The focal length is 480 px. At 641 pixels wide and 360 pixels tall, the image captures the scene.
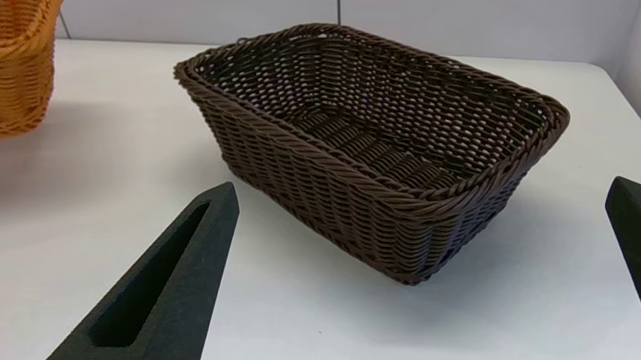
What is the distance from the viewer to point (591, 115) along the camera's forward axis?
549 mm

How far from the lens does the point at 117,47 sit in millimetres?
809

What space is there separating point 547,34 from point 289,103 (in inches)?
16.15

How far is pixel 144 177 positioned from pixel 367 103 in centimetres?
23.5

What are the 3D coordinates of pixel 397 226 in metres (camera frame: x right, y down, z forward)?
(0.049, 0.030, 0.304)

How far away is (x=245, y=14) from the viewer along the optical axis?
0.76 m

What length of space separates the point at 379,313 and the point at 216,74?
0.888 ft

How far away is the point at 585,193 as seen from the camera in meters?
0.42

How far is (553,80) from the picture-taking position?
0.64 m

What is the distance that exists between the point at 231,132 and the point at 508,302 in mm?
256

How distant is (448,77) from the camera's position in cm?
44.2

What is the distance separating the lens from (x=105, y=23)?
80.7 centimetres

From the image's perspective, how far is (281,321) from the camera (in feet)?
1.07

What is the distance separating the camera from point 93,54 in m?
0.79

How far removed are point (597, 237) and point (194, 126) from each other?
16.97 inches

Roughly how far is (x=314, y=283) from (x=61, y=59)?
615 millimetres

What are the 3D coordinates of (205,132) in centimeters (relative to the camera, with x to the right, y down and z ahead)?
(-12.5, -5.2, 56.0)

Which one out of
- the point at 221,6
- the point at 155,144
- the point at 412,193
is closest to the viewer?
the point at 412,193

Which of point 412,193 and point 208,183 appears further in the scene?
point 208,183

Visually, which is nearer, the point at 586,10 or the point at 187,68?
the point at 187,68

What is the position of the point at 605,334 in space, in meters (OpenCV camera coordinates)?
(0.189, 0.102, 0.293)

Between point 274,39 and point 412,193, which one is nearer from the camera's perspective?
point 412,193

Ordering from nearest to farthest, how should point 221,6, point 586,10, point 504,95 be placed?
point 504,95, point 586,10, point 221,6
